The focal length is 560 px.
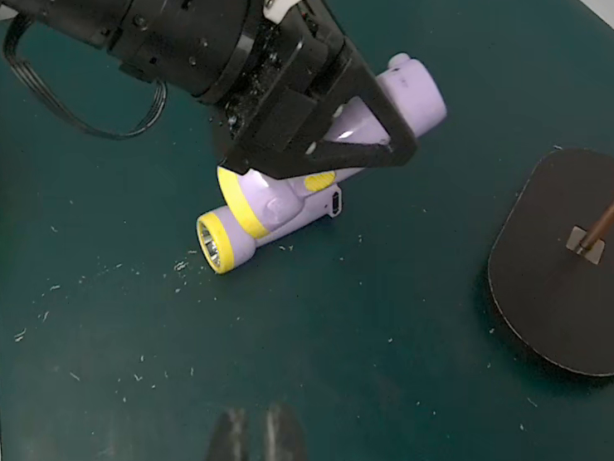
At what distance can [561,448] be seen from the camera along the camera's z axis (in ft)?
1.430

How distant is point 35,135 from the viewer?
1.692ft

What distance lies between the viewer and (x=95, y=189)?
1.618ft

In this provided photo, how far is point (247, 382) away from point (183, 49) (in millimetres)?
275

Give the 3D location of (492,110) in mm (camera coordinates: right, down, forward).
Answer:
(195, -123, 606)

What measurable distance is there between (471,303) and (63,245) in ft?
1.109

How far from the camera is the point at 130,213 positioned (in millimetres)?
486

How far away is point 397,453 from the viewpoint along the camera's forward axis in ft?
1.370

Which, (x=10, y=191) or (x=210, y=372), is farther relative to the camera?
(x=10, y=191)

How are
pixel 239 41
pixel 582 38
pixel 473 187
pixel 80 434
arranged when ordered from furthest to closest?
pixel 582 38 → pixel 473 187 → pixel 80 434 → pixel 239 41

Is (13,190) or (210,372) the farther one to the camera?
(13,190)

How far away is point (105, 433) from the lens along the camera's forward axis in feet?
1.301

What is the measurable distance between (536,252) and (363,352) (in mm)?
168

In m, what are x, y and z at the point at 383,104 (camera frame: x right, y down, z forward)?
(0.033, -0.052, 0.244)

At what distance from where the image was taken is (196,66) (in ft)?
0.698

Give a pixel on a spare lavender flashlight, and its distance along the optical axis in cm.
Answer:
(251,221), 44.1 cm

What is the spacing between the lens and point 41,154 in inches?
19.92

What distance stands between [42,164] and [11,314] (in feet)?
0.458
